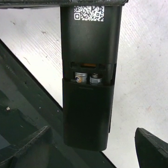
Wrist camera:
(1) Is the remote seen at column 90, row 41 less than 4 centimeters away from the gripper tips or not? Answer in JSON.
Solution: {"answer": false}
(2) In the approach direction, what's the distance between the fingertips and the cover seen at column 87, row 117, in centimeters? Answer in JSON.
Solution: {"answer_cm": 0.6}
